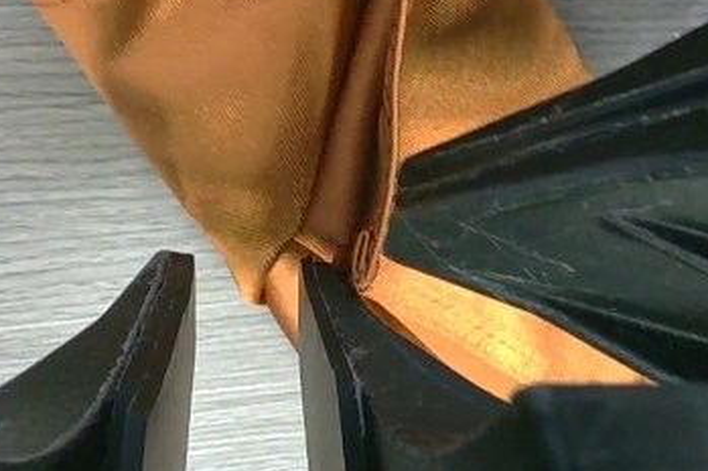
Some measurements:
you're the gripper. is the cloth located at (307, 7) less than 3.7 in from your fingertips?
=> yep
